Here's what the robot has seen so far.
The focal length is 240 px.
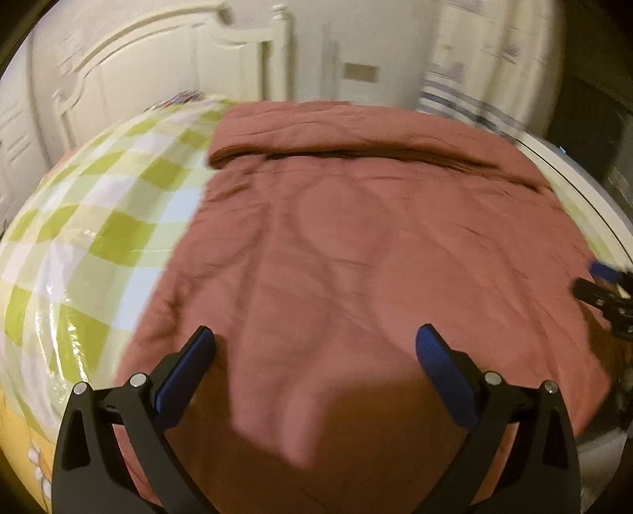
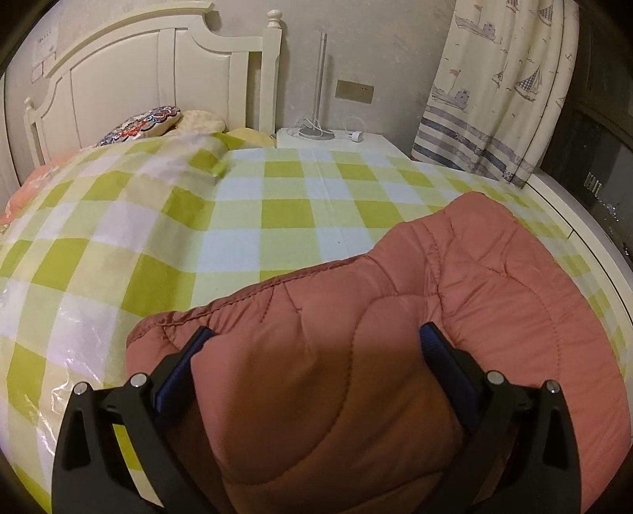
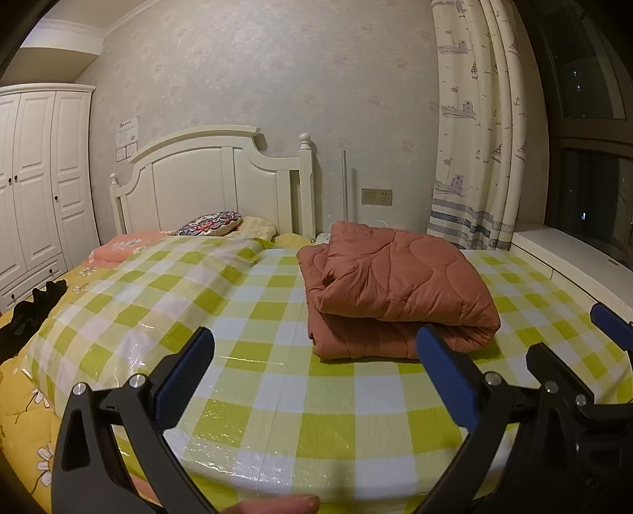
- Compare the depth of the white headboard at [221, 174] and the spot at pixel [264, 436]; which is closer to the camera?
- the spot at pixel [264, 436]
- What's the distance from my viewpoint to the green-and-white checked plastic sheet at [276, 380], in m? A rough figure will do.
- 0.28 m
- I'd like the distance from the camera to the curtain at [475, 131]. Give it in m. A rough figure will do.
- 0.78 m
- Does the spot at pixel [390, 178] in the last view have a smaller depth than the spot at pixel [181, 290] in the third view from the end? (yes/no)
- no
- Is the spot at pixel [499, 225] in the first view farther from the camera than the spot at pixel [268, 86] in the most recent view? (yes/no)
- no
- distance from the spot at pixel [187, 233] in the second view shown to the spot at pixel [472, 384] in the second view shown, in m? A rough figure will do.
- 0.26 m
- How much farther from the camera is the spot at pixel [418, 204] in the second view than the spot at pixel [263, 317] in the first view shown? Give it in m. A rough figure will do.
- 0.21 m
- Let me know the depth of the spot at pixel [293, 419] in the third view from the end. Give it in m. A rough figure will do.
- 0.08 m
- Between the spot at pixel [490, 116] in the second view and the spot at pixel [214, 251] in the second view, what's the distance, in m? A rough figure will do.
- 0.92 m
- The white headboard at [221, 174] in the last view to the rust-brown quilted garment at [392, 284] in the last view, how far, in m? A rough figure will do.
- 1.30 m
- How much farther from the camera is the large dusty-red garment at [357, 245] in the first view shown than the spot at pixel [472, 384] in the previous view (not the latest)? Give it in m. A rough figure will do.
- 0.09 m
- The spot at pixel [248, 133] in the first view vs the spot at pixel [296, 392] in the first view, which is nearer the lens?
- the spot at pixel [296, 392] in the first view
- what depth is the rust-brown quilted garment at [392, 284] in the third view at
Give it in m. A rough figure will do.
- 0.27 m
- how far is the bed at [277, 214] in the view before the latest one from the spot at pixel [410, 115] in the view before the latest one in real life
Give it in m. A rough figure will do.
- 1.13 m
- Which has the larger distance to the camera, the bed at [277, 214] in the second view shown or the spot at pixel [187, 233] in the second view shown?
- the bed at [277, 214] in the second view shown
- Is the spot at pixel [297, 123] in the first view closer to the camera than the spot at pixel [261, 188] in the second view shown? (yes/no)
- yes
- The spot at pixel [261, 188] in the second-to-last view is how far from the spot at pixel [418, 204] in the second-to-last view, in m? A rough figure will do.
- 0.22 m
